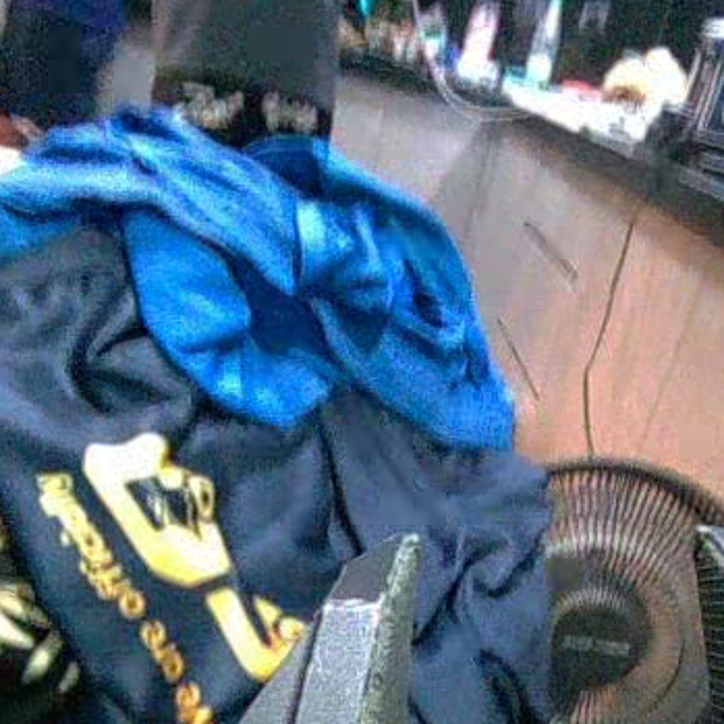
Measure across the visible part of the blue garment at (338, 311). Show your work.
Physical size ~ 29.6 cm
Edges: (40, 144), (512, 409)
Apparent size = sqrt((512 - 40)**2 + (409 - 144)**2) = 541 px
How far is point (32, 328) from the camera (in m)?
0.344
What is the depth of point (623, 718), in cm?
73.4
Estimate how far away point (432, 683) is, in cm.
30.7
